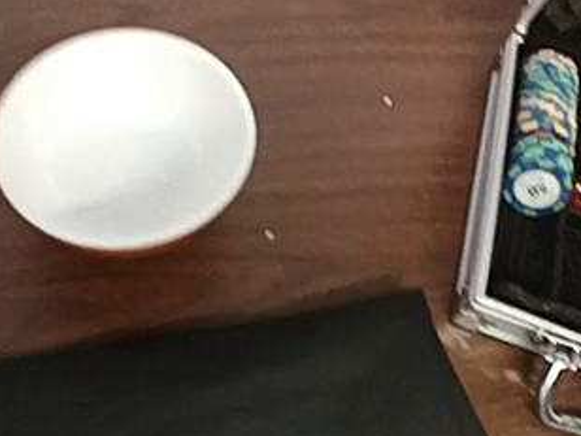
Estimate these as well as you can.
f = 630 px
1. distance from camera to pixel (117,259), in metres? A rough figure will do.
Its depth is about 0.30 m.
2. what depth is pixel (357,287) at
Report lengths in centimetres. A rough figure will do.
Depth: 32 cm.
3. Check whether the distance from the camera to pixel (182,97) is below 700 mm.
Yes
